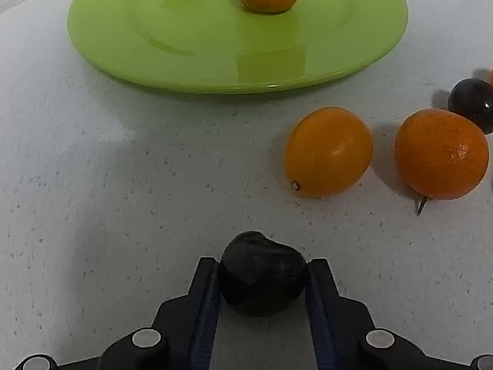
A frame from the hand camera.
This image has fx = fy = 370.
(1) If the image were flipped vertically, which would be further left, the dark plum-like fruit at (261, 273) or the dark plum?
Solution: the dark plum-like fruit
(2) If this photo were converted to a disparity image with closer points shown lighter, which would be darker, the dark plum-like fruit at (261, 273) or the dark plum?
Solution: the dark plum
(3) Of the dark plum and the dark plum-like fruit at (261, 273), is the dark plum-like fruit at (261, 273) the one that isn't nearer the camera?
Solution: no
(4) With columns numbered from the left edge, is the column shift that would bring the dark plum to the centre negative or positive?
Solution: negative
